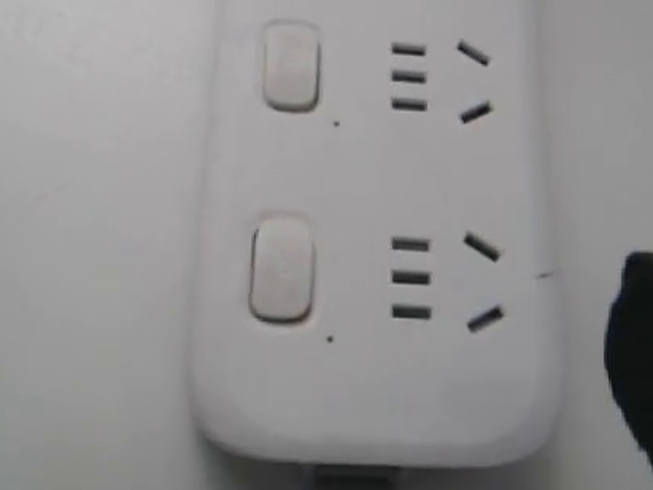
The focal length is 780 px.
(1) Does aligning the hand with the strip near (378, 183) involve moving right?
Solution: Yes.
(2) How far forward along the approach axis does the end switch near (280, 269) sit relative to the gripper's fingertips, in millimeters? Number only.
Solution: 27
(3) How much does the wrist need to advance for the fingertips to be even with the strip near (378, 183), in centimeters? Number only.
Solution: 4.1
